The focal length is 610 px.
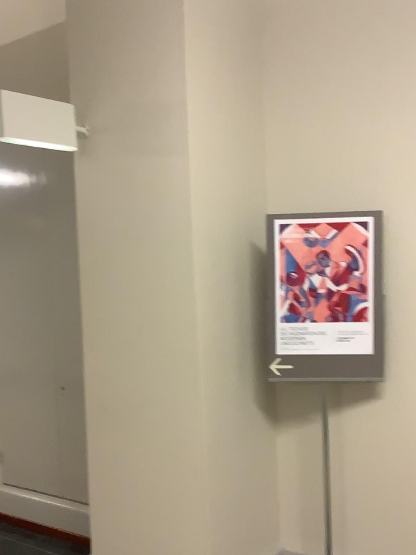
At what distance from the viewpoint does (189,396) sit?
256 centimetres

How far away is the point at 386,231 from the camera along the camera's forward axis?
265 centimetres

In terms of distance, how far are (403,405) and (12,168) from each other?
277 centimetres

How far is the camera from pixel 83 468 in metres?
3.62

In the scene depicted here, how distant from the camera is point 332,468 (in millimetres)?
2888

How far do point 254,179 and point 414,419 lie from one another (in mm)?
1315

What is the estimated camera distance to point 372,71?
272 cm

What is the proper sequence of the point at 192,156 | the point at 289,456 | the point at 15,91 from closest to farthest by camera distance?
the point at 192,156
the point at 289,456
the point at 15,91

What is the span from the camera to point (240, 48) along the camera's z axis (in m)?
2.84

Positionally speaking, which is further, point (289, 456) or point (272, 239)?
point (289, 456)

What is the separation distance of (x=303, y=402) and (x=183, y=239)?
41.0 inches

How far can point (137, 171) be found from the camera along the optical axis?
2709mm

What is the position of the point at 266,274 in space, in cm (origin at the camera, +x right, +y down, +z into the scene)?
(27, -2, 278)

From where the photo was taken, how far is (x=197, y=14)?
8.38 feet

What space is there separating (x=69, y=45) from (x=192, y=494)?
2.39 meters

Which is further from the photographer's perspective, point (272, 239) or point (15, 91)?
point (15, 91)

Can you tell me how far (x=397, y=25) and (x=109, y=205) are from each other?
1478 mm

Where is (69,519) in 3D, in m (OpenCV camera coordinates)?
(-0.84, 1.47, 3.68)

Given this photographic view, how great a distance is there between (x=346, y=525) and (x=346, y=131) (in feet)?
6.06

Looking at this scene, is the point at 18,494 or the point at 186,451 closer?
the point at 186,451

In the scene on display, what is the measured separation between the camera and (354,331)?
8.61ft

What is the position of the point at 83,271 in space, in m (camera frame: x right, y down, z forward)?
(-0.60, -0.03, 2.99)

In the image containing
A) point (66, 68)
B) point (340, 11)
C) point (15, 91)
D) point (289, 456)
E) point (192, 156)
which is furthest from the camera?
point (15, 91)
